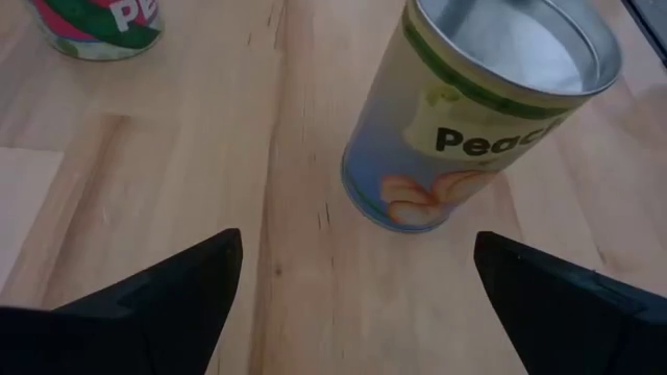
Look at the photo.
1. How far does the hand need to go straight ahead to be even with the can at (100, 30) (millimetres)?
94 millimetres
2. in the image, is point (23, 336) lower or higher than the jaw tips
lower
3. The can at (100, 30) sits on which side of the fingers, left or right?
left
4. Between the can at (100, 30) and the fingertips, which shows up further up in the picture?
the can at (100, 30)
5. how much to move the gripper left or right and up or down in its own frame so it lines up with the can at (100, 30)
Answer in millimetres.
132 millimetres to the left, 75 millimetres up
